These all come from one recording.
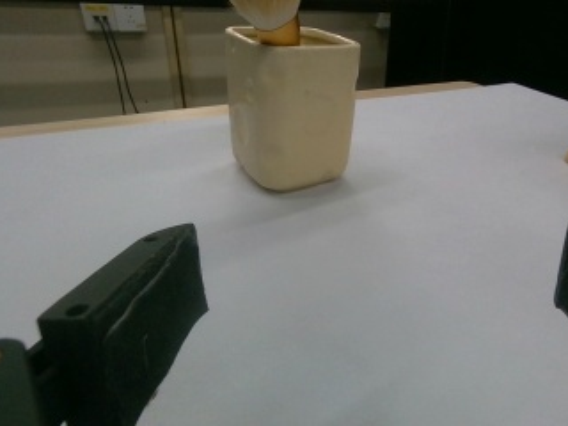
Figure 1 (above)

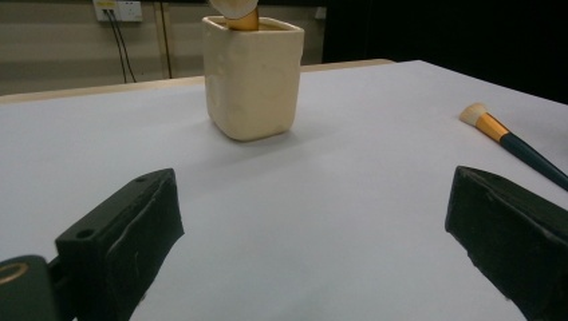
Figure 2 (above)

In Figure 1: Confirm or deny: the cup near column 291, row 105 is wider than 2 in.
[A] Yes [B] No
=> A
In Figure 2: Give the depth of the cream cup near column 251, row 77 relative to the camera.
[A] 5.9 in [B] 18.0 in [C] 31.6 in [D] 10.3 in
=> D
